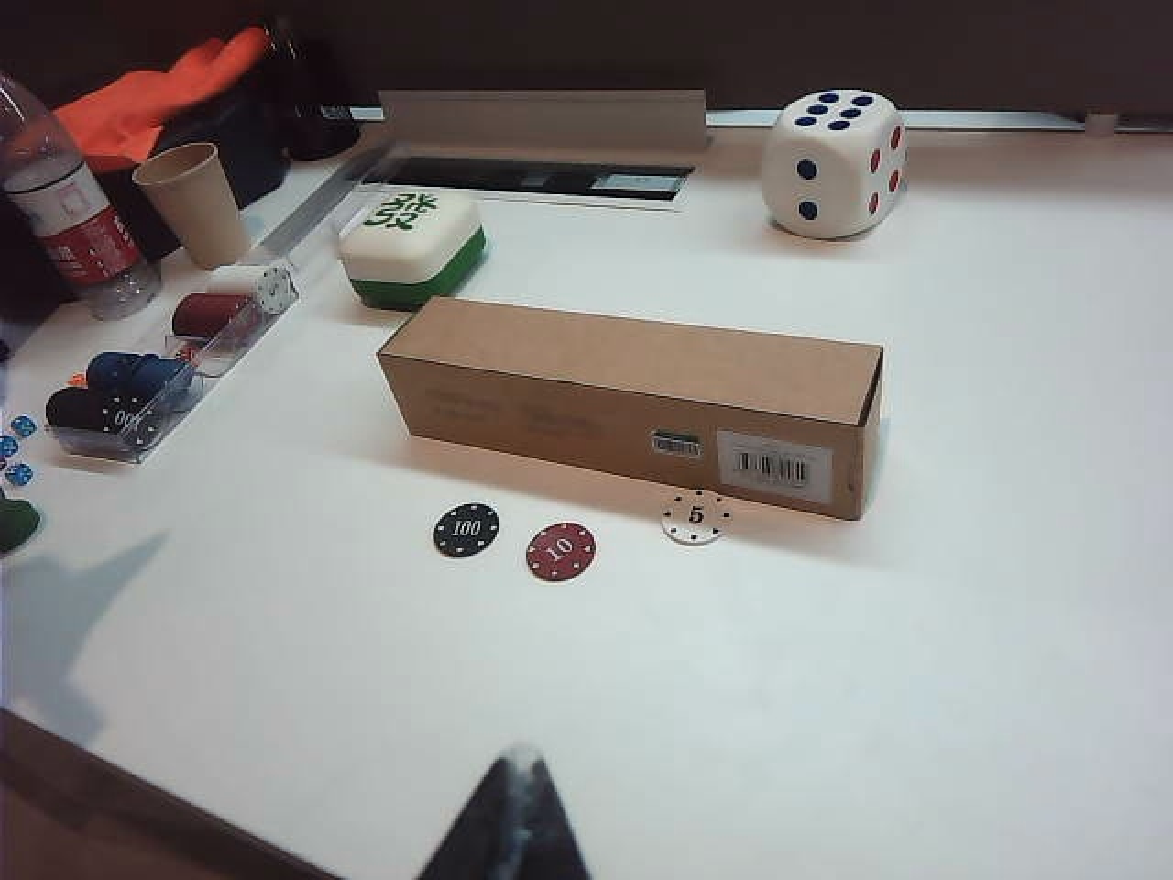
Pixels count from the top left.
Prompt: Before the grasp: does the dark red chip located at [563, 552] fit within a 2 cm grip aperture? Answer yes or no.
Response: no

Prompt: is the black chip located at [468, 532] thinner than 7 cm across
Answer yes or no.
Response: yes

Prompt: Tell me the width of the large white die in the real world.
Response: 10.8 cm

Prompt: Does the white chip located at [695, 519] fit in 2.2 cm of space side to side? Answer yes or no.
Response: no

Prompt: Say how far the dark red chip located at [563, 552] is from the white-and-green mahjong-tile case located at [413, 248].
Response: 29.3 cm

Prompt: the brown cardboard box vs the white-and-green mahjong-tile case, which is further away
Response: the white-and-green mahjong-tile case

